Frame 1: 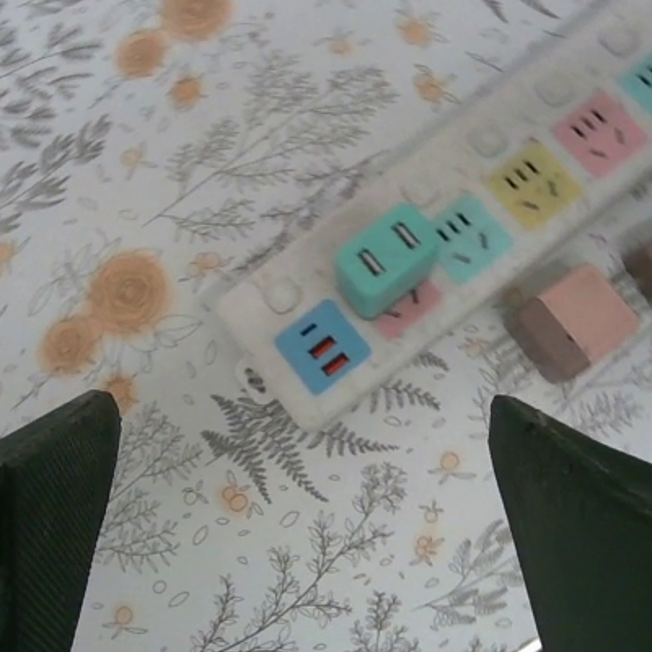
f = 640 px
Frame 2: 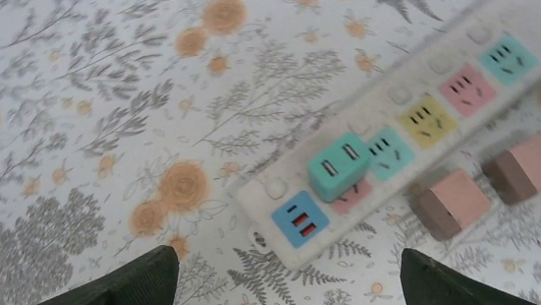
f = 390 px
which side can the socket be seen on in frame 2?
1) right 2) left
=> 1)
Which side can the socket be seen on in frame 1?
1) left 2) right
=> 2)
